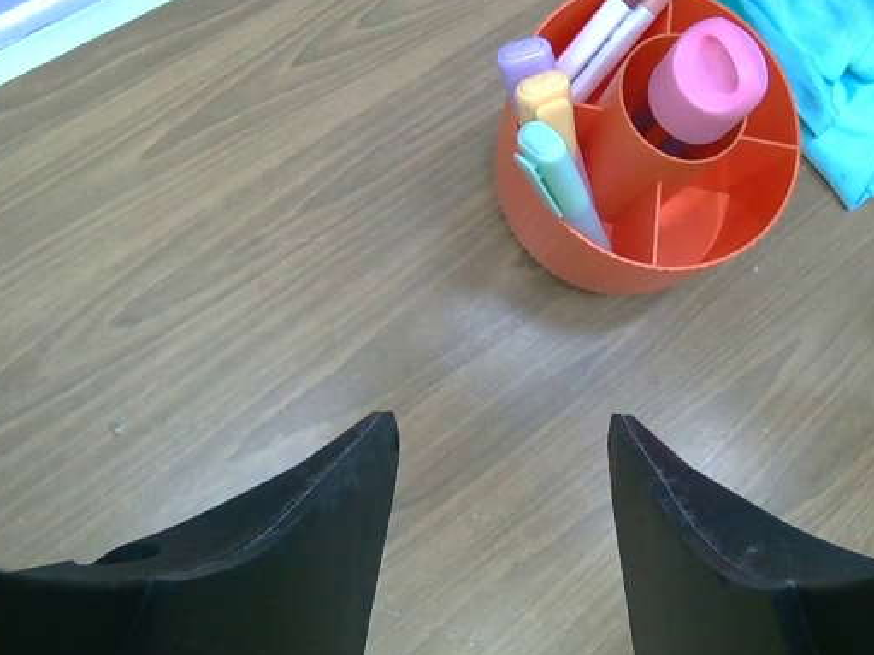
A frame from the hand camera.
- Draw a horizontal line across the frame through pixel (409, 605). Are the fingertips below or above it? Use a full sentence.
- In the frame, the fingertips are above pixel (409, 605).
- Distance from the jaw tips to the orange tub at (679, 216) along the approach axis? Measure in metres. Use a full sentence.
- Moving straight along its axis, the tool tip reaches the level of the orange tub at (679, 216) after 0.232 metres.
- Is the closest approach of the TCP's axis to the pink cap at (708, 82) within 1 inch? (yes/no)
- No
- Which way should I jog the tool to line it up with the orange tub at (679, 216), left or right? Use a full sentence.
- The lateral correction needed for the orange tub at (679, 216) is to the right.
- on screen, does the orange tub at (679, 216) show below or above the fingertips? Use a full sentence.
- The orange tub at (679, 216) appears above the fingertips in the photo.
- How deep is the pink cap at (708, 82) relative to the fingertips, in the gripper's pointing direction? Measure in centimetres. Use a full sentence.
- The approach-axis offset between the TCP and the pink cap at (708, 82) is 16.9 centimetres.
